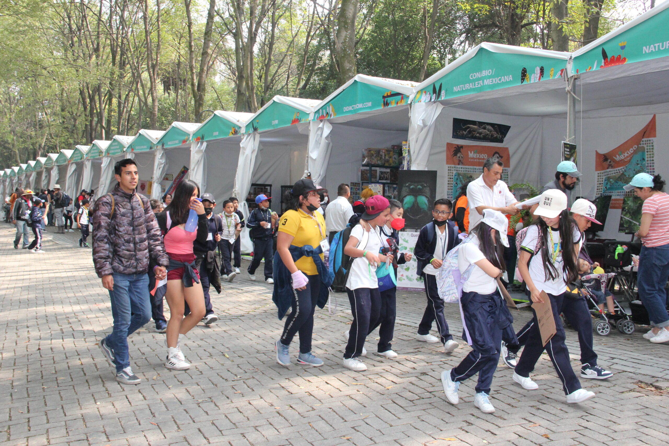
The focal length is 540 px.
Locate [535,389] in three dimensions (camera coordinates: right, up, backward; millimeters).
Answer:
(1650, -1366, -4395)

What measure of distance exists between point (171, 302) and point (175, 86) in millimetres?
36312

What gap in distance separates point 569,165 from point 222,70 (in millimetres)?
34303

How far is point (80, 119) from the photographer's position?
3622cm

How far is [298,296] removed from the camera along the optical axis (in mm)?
4703

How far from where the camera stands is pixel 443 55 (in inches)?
939

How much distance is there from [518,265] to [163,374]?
10.4 ft

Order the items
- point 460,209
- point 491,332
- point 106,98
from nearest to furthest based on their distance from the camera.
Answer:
point 491,332 < point 460,209 < point 106,98

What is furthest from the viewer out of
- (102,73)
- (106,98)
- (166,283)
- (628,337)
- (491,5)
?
(106,98)

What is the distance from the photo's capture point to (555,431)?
3.60 m

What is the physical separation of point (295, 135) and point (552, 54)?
861cm

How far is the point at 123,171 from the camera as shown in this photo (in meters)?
4.43

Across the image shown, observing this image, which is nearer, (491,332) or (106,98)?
(491,332)

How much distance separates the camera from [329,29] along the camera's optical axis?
853 inches

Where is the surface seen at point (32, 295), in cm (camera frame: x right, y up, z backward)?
(-509, -122, -902)

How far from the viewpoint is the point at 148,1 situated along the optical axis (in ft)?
86.2

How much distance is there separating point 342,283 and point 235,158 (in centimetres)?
1292

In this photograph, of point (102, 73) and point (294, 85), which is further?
point (294, 85)

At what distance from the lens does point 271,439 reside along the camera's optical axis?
345 cm

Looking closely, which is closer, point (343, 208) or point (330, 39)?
point (343, 208)

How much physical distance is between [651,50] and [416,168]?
3769mm

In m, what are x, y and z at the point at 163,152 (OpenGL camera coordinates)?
(-5.56, 2.29, -17.39)

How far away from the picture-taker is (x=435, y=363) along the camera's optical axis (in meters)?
5.14
